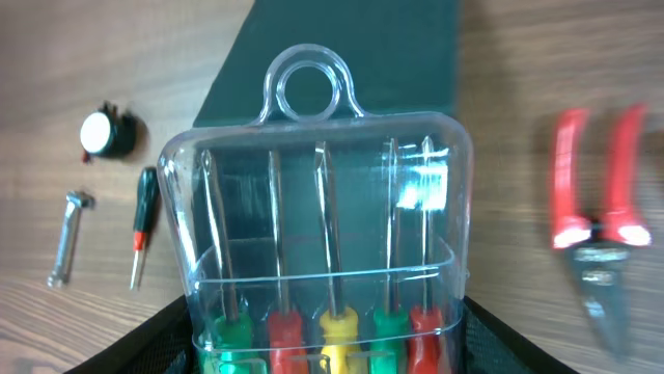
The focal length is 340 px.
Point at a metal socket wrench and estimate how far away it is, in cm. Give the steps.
Pixel: (79, 201)
Opposite edges: (59, 287), (81, 192)
Apparent size = sqrt((81 - 59)^2 + (287 - 192)^2) = 98 px
Real size ≈ 13.5 cm
Distance from the camera = focal length * real size / apparent size = 340 * 13.5 / 98 = 46.8 cm
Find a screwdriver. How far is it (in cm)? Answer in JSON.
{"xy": [148, 187], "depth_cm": 37.7}
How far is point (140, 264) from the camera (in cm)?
39.7
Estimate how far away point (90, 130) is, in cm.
39.0
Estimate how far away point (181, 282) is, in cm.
37.2
